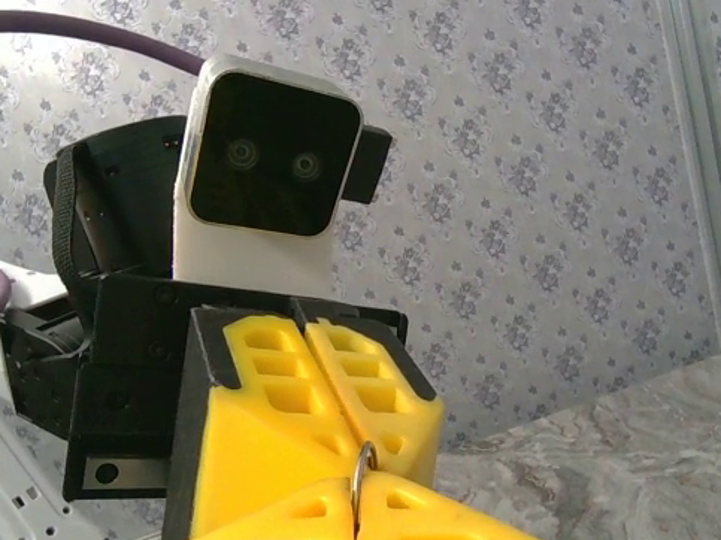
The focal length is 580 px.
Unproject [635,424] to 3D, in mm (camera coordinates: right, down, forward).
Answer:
(309, 174, 654)

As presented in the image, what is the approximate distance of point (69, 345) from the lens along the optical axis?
0.267 m

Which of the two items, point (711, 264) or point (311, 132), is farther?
point (711, 264)

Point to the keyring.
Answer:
(360, 461)

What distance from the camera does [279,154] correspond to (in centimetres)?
16.1

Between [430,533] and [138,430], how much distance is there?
0.367 ft

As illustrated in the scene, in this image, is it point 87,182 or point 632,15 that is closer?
point 87,182

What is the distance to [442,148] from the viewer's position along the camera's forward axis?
72.6cm

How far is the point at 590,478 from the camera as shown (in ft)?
1.907

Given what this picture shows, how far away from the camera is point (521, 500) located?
581mm

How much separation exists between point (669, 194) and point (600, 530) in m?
0.467

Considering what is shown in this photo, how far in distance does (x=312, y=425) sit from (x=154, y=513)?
727 millimetres

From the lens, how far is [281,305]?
0.553 ft

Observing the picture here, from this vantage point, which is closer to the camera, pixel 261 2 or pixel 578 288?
pixel 261 2

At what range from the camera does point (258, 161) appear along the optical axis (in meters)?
0.160

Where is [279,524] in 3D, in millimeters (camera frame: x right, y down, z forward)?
(-10, 33, 74)

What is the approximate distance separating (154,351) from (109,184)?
0.295ft

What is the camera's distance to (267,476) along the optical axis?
10.3 cm
